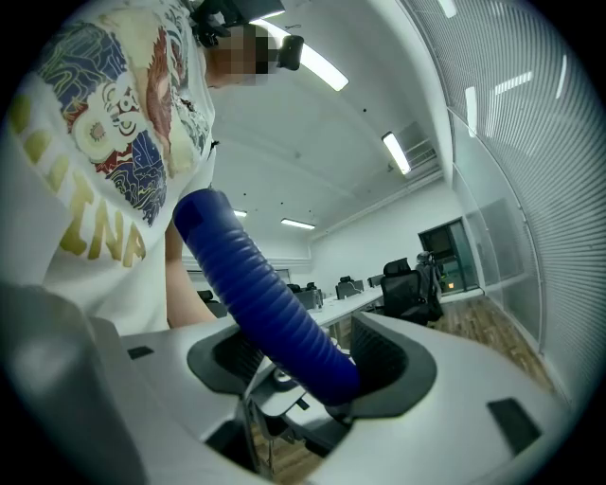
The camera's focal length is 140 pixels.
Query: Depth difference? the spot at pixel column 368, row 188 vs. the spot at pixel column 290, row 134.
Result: By about 172 cm.
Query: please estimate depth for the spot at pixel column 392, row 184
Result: Depth: 361 cm.
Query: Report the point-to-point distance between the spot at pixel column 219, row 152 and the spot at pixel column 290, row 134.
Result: About 147 cm, straight-line.
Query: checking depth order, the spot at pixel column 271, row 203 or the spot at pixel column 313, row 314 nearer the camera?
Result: The nearer one is the spot at pixel column 313, row 314.
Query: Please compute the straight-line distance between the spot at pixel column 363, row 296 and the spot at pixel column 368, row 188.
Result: They're about 328 cm apart.
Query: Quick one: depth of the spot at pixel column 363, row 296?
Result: Somewhere near 222 cm.
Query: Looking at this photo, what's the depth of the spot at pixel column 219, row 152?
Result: I'd say 232 cm.
